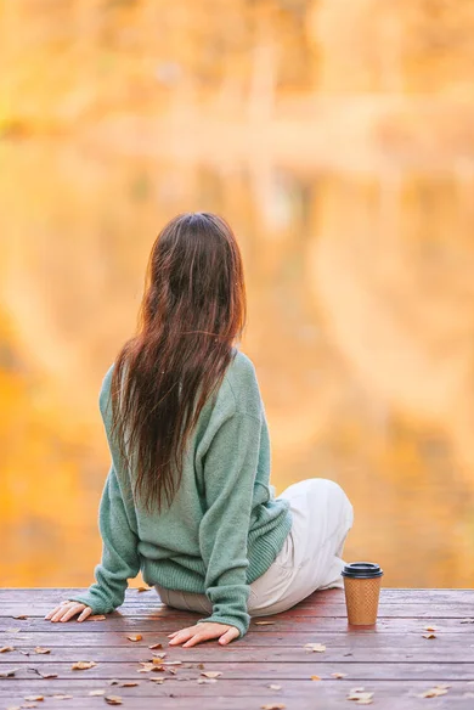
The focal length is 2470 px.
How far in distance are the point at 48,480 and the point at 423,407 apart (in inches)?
158

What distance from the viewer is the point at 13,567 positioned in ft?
31.5

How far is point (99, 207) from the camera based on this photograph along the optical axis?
3625cm

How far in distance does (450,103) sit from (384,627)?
39.6 meters

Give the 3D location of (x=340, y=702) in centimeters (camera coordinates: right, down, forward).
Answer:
(16, 55, 389)

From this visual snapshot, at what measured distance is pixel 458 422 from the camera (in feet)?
46.7

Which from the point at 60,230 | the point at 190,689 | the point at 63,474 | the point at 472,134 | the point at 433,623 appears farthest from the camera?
the point at 472,134

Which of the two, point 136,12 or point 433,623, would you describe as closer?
point 433,623

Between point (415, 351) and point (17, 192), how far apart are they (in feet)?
75.2

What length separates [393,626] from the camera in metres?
4.76

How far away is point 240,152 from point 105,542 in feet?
138

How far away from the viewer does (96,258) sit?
27.6 metres

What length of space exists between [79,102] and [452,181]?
777 cm

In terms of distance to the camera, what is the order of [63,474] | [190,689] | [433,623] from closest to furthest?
[190,689]
[433,623]
[63,474]

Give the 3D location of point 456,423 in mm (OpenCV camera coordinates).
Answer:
(1262, 395, 14194)

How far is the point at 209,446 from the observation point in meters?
4.65

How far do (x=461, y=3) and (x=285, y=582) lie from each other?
3973 centimetres

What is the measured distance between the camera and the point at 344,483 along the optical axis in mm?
11687

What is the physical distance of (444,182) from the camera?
42470 millimetres

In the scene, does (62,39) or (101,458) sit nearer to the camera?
(101,458)

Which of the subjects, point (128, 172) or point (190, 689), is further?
point (128, 172)

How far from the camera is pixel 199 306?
185 inches

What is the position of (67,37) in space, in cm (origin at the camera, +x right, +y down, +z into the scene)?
(-321, -603, 4679)
